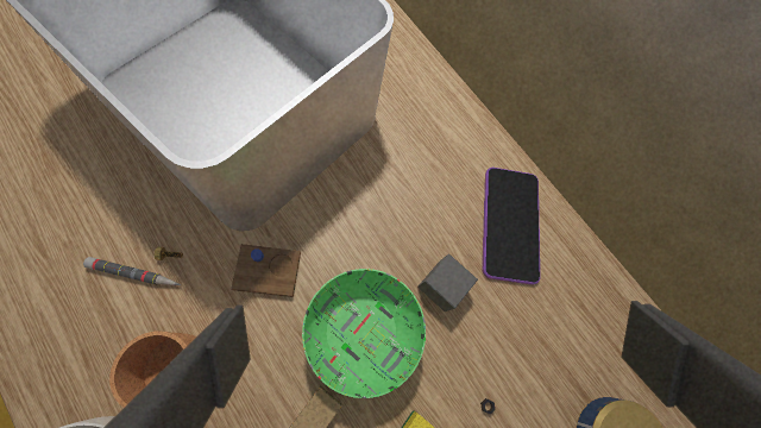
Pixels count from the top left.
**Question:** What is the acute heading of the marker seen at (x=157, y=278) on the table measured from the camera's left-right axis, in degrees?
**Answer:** 13

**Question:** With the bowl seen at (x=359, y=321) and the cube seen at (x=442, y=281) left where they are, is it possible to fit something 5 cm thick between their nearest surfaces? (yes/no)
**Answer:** no

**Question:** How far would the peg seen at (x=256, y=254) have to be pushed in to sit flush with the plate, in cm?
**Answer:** 1

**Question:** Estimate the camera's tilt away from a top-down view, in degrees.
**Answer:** 20

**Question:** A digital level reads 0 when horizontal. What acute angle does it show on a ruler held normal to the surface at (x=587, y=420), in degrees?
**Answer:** 0

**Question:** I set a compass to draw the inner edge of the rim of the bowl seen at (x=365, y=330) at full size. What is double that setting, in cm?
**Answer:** 12

